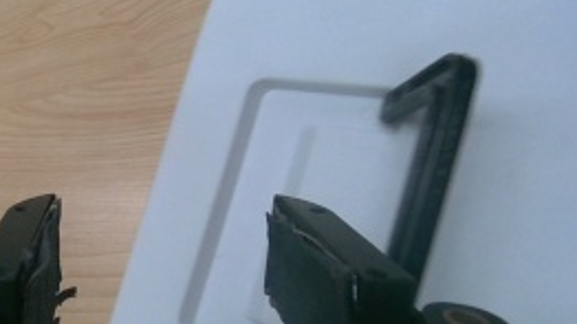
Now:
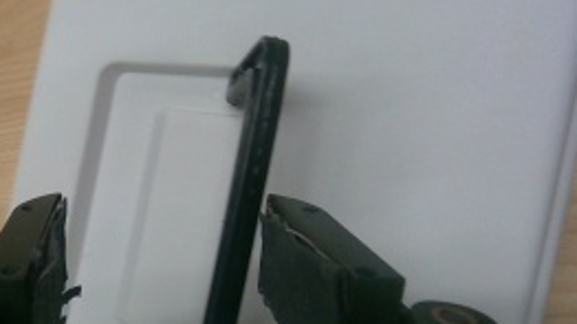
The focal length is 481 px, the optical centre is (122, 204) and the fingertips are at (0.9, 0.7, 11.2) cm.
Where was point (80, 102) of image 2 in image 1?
[226, 114]
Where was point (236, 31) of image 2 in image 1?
[397, 56]
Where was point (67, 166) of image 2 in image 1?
[208, 173]
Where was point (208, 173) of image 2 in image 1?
[357, 186]
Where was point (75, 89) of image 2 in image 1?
[222, 102]
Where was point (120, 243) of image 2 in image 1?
[255, 247]
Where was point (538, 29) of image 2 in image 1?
out of view
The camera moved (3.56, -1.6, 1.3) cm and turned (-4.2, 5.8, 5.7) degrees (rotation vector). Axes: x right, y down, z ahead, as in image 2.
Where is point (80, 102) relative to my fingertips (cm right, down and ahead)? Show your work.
In image 1: (226, 114)
Lens distortion: small
Corrected for the turn = (226, 114) rotated by (4.2, -5.8, -5.7) degrees = (166, 71)
Disparity in x = 166 - 80 = 86 px
Pixels from centre = 166 - 122 = 44 px
Depth = (focal length * move right - pixels from centre * move ahead) / disparity = (481 * 3.56 - 44 * 1.3) / 86 = (1712.36 - 57.2) / 86 = 1655.16 / 86 = 19.2 cm
Right of the camera = (x - centre x) * depth / focal length = (80 - 122) * 19.2 / 481 = -1.7 cm
Down from the camera = (y - centre y) * depth / focal length = (102 - 204) * 19.2 / 481 = -4.1 cm
Offset = (right, down, depth) - fingertips = (-1.7, -4.1, 19.2) - (0.9, 0.7, 11.2) = (-2.6, -4.8, 8.0) cm
If I closed now, would that point be between the fingertips? no
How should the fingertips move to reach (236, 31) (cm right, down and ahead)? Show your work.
In image 1: (397, 56)
Lens distortion: small
Corrected for the turn = (397, 56) rotated by (4.2, -5.8, -5.7) degrees = (325, 1)
Disparity in x = 325 - 236 = 89 px
Pixels from centre = 325 - 122 = 203 px
Depth = (focal length * move right - pixels from centre * move ahead) / disparity = (481 * 3.56 - 203 * 1.3) / 89 = (1712.36 - 263.9) / 89 = 1448.46 / 89 = 16.3 cm
Right of the camera = (x - centre x) * depth / focal length = (236 - 122) * 16.3 / 481 = 3.9 cm
Down from the camera = (y - centre y) * depth / focal length = (31 - 204) * 16.3 / 481 = -5.9 cm
Offset = (right, down, depth) - fingertips = (3.9, -5.9, 16.3) - (0.9, 0.7, 11.2) = (3.0, -6.6, 5.1) cm
If I closed now, would that point be between the fingertips? no
